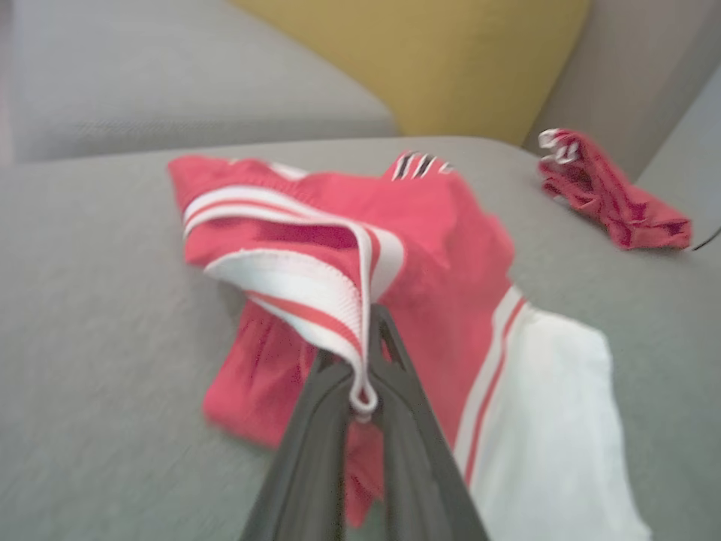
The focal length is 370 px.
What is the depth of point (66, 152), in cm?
39.4
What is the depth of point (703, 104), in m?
0.687
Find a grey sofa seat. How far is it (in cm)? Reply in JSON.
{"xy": [161, 74], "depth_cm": 49.0}
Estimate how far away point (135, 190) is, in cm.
24.7
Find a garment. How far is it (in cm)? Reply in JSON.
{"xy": [586, 181], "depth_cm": 36.7}
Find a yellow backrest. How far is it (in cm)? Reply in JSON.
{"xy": [455, 58], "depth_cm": 60.3}
